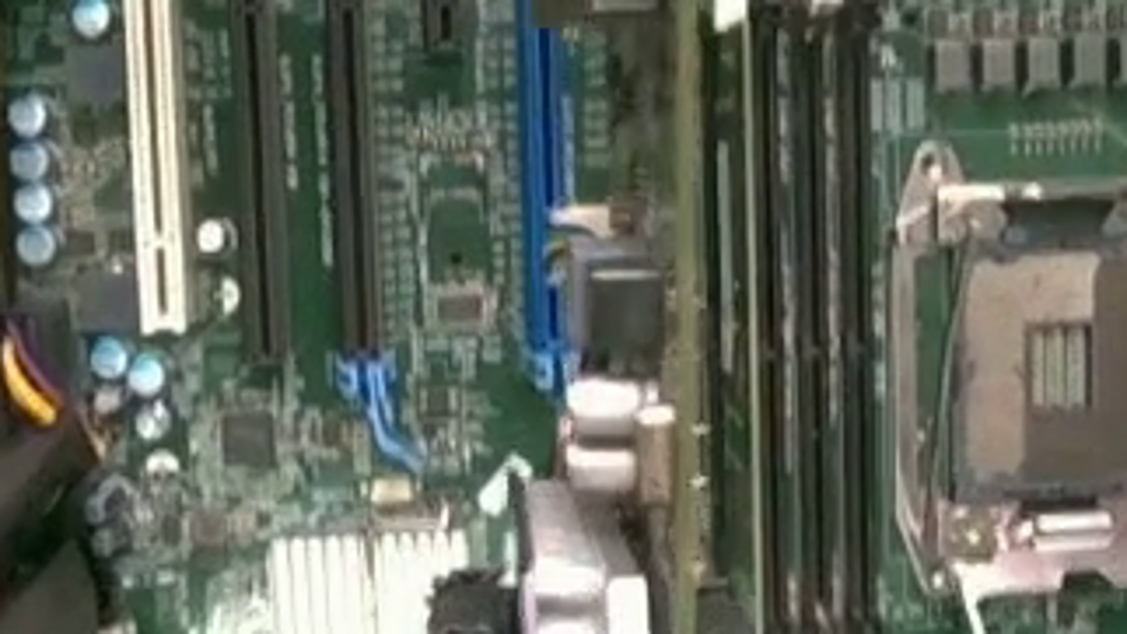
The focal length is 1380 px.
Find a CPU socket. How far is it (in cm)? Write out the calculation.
Pixel: (1051, 309)
Edge pixels: (1057, 183), (1057, 586)
Apparent span = 586 - 183 = 403 px
True span ~ 8.9 cm
Distance = focal length * true span / apparent span = 1380 * 8.9 / 403 = 30.5 cm
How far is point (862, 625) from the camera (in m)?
0.310
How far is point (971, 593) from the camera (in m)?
0.295
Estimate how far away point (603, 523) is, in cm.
14.6
